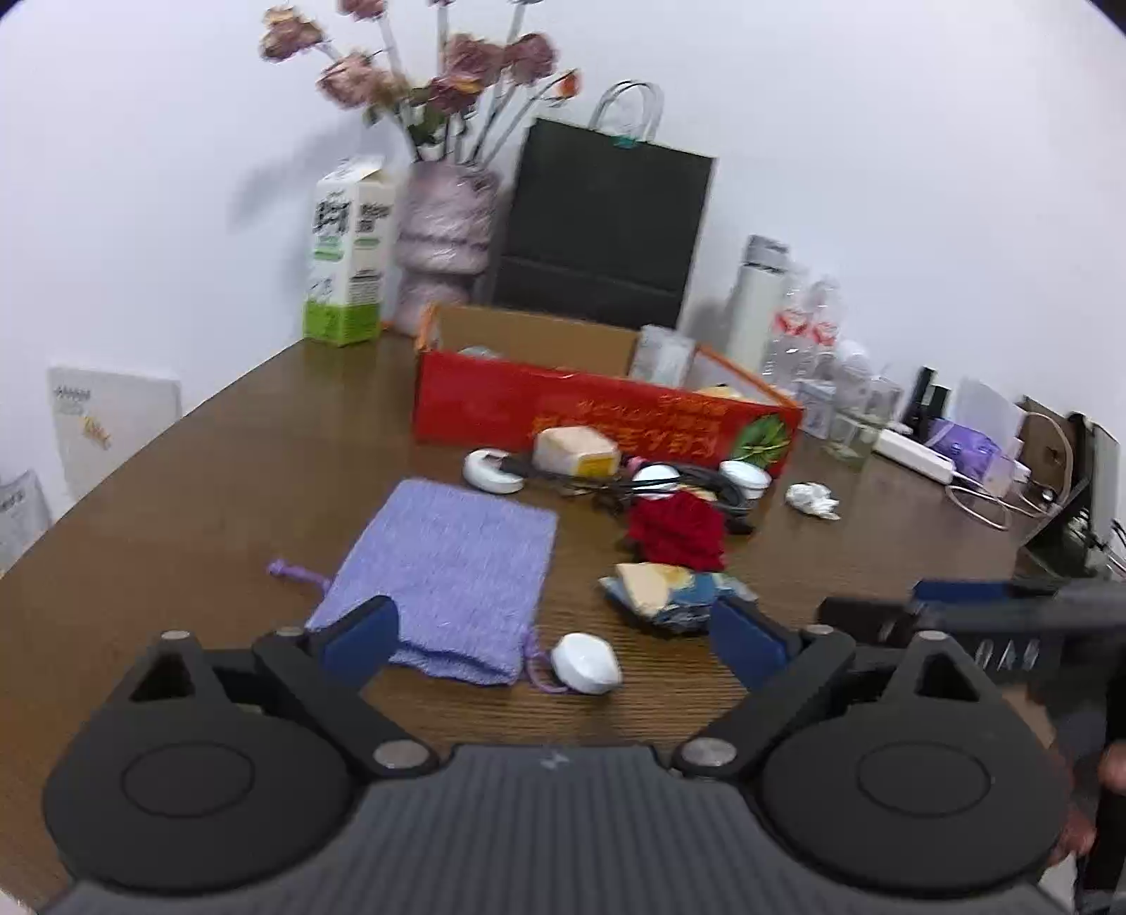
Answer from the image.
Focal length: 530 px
The black paper bag and the crumpled tissue: which of them is farther from the lens? Tell me briefly. I'd go with the black paper bag.
Ranking the red open box and the milk carton by distance from the camera, which comes out farther? Tell me briefly. Probably the milk carton.
Grasp planning: width of the white oval case? Tell me briefly. About 2.6 centimeters across.
ok so the white oval case and the purple knitted pouch, which one is further away from the camera in this shot
Tell me briefly. The purple knitted pouch, by depth.
